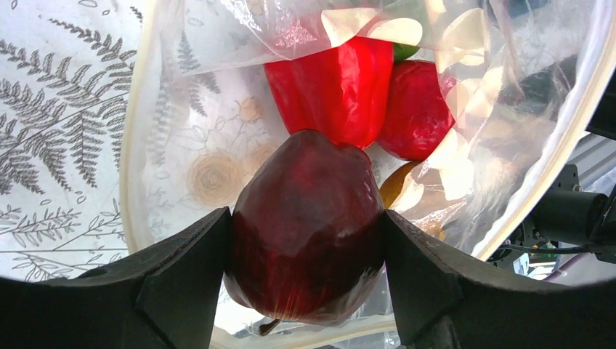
the glossy red plastic apple @ column 306, row 250 width (real): 6.3 centimetres
deeper object, the bag vs the glossy red plastic apple @ column 306, row 250: the bag
